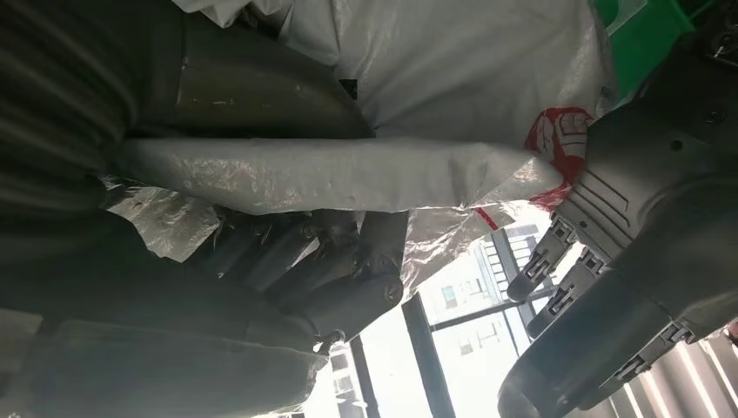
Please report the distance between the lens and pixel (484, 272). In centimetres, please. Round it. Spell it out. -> three hundred sixty-six centimetres
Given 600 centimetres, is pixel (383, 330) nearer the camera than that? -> yes
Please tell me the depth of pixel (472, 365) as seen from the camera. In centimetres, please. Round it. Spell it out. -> three hundred twenty-one centimetres
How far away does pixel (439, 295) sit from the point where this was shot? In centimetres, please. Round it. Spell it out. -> three hundred thirty-seven centimetres
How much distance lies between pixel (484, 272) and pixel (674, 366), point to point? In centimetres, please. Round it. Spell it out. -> one hundred seventy-two centimetres
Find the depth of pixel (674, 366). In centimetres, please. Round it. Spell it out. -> three hundred seventeen centimetres
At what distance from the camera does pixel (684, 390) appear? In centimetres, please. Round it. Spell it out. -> three hundred eleven centimetres
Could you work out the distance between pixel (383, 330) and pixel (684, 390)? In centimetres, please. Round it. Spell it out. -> two hundred fifty-nine centimetres
